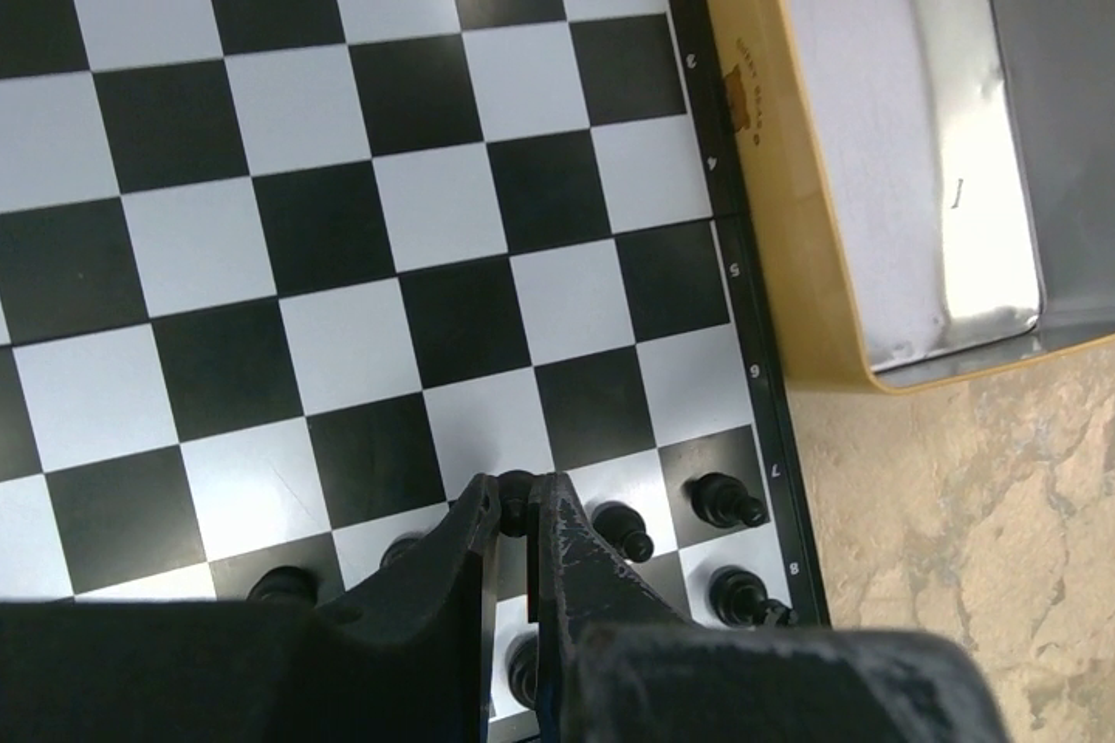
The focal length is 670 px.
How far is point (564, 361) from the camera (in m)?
0.191
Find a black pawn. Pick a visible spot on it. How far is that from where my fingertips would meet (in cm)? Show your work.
Where the fingertips would meet: at (527, 490), depth ≈ 14.8 cm
Black pawn: at (618, 522), depth ≈ 18.9 cm
Ahead = object depth − fingertip depth = 18.9 − 14.8 = 4.1 cm
Right of the fingertips ≈ 2.4 cm
Down from the fingertips ≈ 1.6 cm
Distance = √(ahead² + right² + down²) = √(4.1² + 2.4² + 1.6²) = 5.0 cm
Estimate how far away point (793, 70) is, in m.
0.172
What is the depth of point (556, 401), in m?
0.190
